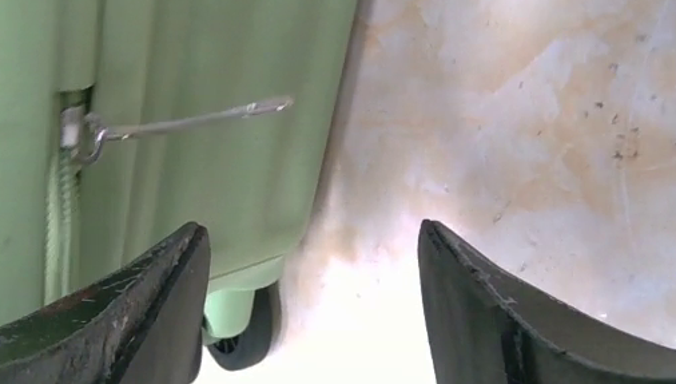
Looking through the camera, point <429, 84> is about 8 in away.
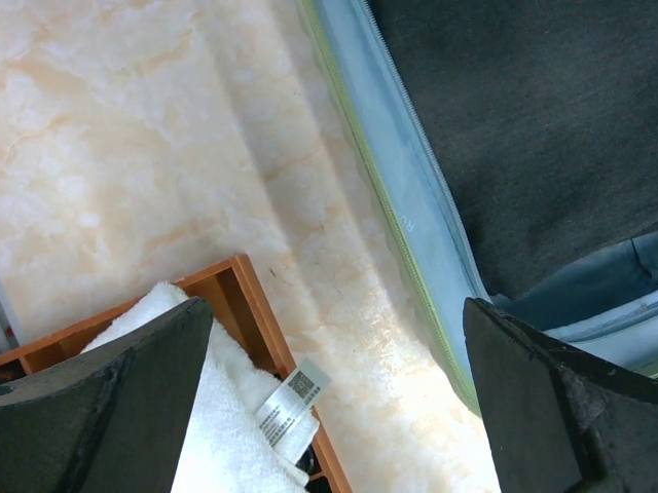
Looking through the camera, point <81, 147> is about 14 in away.
